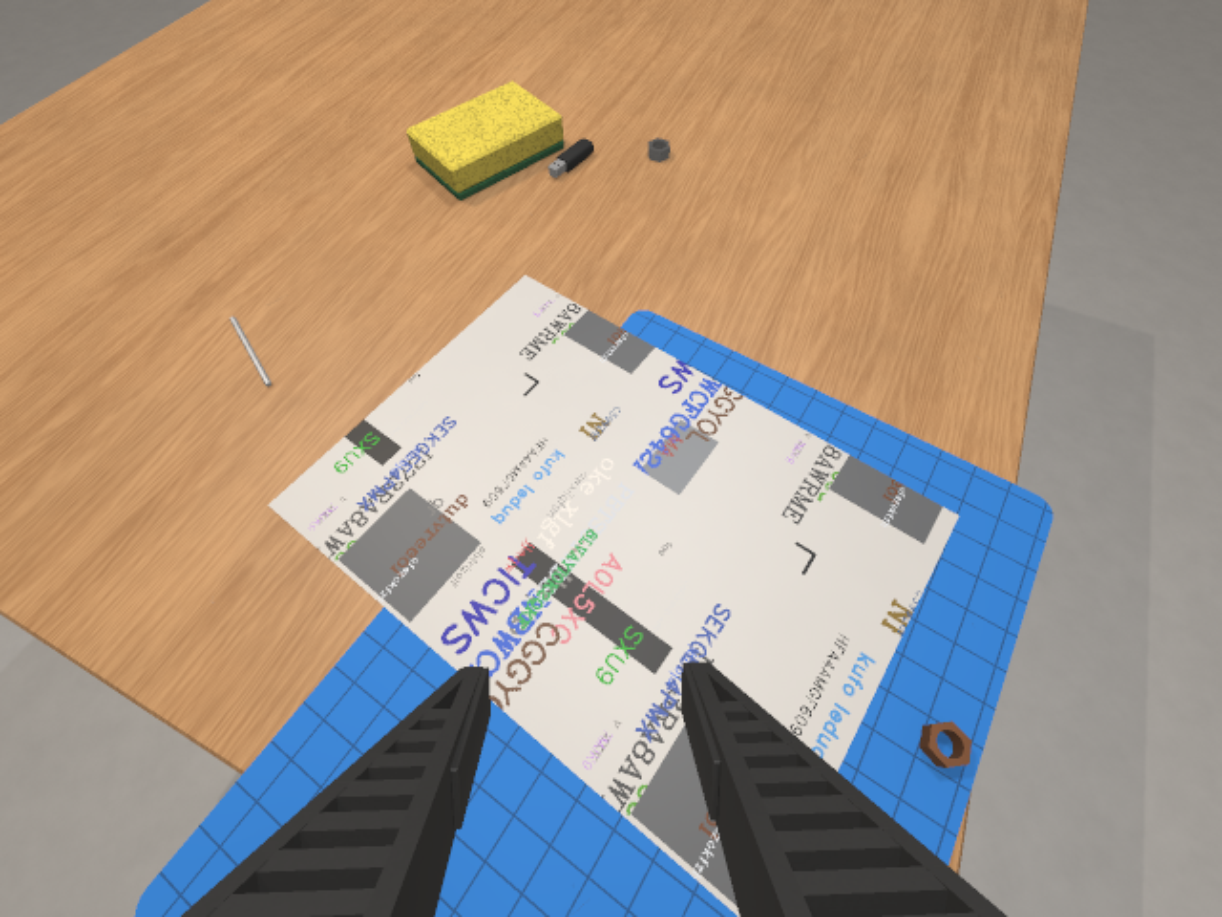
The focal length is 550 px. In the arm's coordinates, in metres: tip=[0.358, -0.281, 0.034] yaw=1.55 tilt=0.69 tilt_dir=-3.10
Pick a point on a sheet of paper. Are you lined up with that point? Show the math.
Sheet of paper: at (621, 551)
Spot straight below the gripper: (600, 719)
Error right in the image ~ 0.012 m
Error up in the image ~ 0.077 m
Image right, in the arm's axes = (cos(yaw), sin(yaw)) = (cos(1.55), sin(1.55)) = (0.021, 1.000)
Image up, in the arm's axes = (-sin(yaw), cos(yaw)) = (-1.000, 0.021)
Move = error right * image right + error up * image up = 0.012 * (0.021, 1.000) + 0.077 * (-1.000, 0.021) = (-0.077, 0.014) m
New position = tip + move = (0.358, -0.281) + (-0.077, 0.014) = (0.281, -0.267) m
Distance to move = sqrt((-0.077)**2 + 0.014**2) = 0.078 m
Lined up (within 0.02 m)? 0.078 >= 0.02, so no
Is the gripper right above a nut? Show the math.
Nut: at (955, 738)
Spot straight below the gripper: (600, 719)
Error right in the image ~ 0.150 m
Error up in the image ~ -0.011 m
Image right, in the arm's axes = (cos(yaw), sin(yaw)) = (cos(1.55), sin(1.55)) = (0.021, 1.000)
Image up, in the arm's axes = (-sin(yaw), cos(yaw)) = (-1.000, 0.021)
Move = error right * image right + error up * image up = 0.150 * (0.021, 1.000) + (-0.011) * (-1.000, 0.021) = (0.014, 0.150) m
New position = tip + move = (0.358, -0.281) + (0.014, 0.150) = (0.372, -0.131) m
Distance to move = sqrt(0.014**2 + 0.150**2) = 0.151 m
Lined up (within 0.02 m)? 0.151 >= 0.02, so no
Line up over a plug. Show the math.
Plug: at (571, 157)
Spot straight below the gripper: (600, 719)
Error right in the image ~ -0.016 m
Error up in the image ~ 0.387 m
Image right, in the arm's axes = (cos(yaw), sin(yaw)) = (cos(1.55), sin(1.55)) = (0.021, 1.000)
Image up, in the arm's axes = (-sin(yaw), cos(yaw)) = (-1.000, 0.021)
Move = error right * image right + error up * image up = -0.016 * (0.021, 1.000) + 0.387 * (-1.000, 0.021) = (-0.387, -0.008) m
New position = tip + move = (0.358, -0.281) + (-0.387, -0.008) = (-0.029, -0.289) m
Distance to move = sqrt((-0.387)**2 + (-0.008)**2) = 0.387 m
Already lined up (within 0.02 m)? 0.387 >= 0.02, so no
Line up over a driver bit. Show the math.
Driver bit: at (251, 352)
Spot straight below the gripper: (600, 719)
Error right in the image ~ -0.212 m
Error up in the image ~ 0.211 m
Image right, in the arm's axes = (cos(yaw), sin(yaw)) = (cos(1.55), sin(1.55)) = (0.021, 1.000)
Image up, in the arm's axes = (-sin(yaw), cos(yaw)) = (-1.000, 0.021)
Move = error right * image right + error up * image up = -0.212 * (0.021, 1.000) + 0.211 * (-1.000, 0.021) = (-0.215, -0.208) m
New position = tip + move = (0.358, -0.281) + (-0.215, -0.208) = (0.143, -0.489) m
Distance to move = sqrt((-0.215)**2 + (-0.208)**2) = 0.299 m
Already lined up (within 0.02 m)? 0.299 >= 0.02, so no
